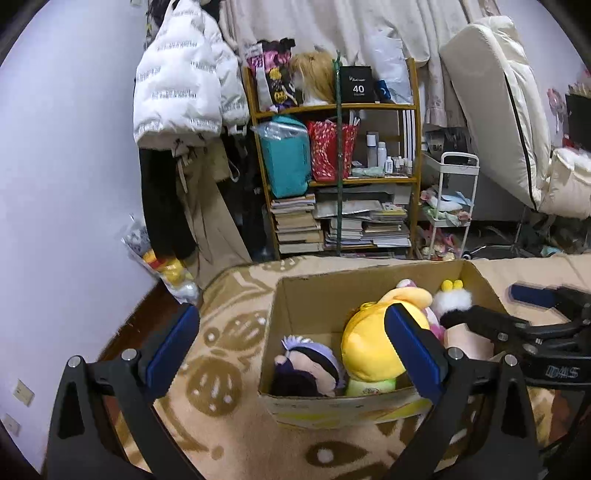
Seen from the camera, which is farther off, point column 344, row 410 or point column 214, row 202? Point column 214, row 202
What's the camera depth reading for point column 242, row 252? 102.3 cm
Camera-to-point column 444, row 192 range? 85.8 cm
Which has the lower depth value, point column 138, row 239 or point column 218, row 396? Point column 218, row 396
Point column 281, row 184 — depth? 91.9 cm
